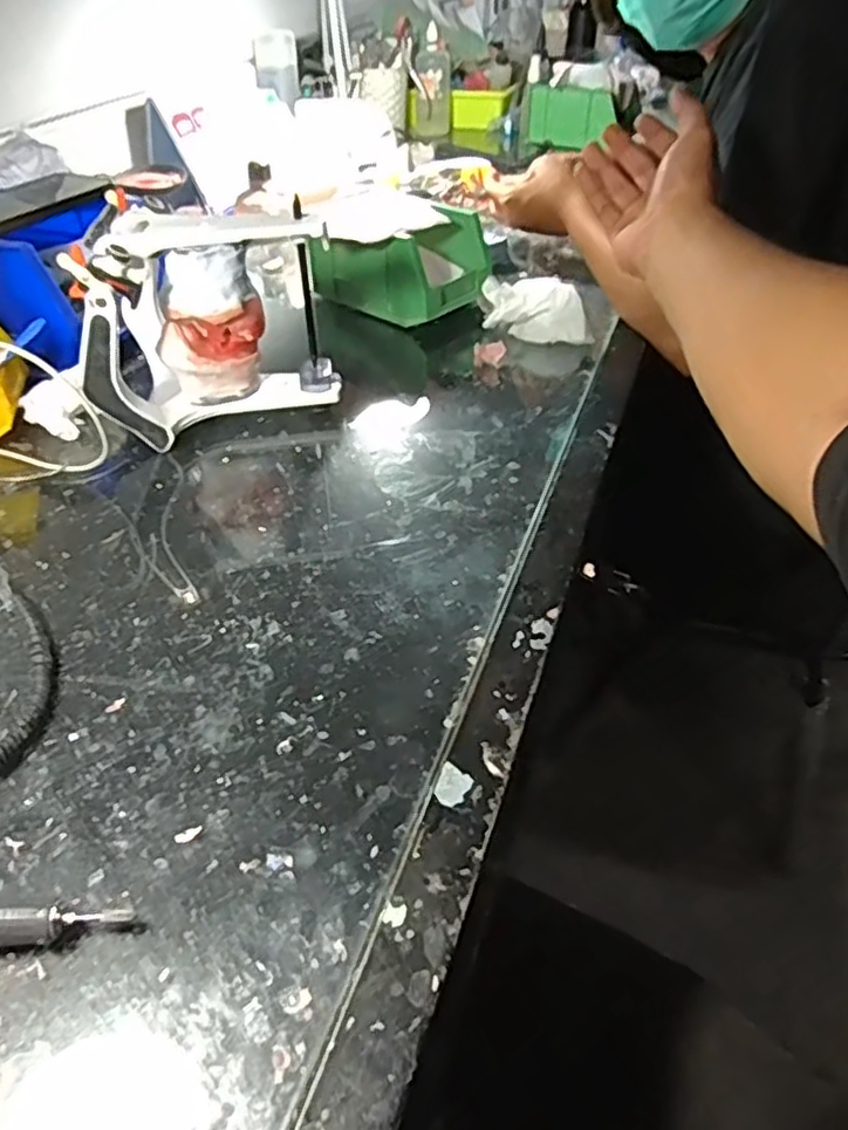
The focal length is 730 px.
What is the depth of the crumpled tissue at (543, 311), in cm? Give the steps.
Endpoints: (481, 309), (585, 311)
True span ≈ 9.8 cm
Span in pixels = √((585 - 481)² + (311 - 309)²) = 104 px
Distance from the camera = focal length × true span / span in pixels = 730 × 9.8 / 104 = 68.8 cm
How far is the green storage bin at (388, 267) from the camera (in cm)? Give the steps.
Endpoints: (319, 296), (487, 245)
True span ≈ 17.8 cm
Span in pixels = √((487 - 319)² + (296 - 245)²) = 176 px
Distance from the camera = focal length × true span / span in pixels = 730 × 17.8 / 176 = 73.8 cm
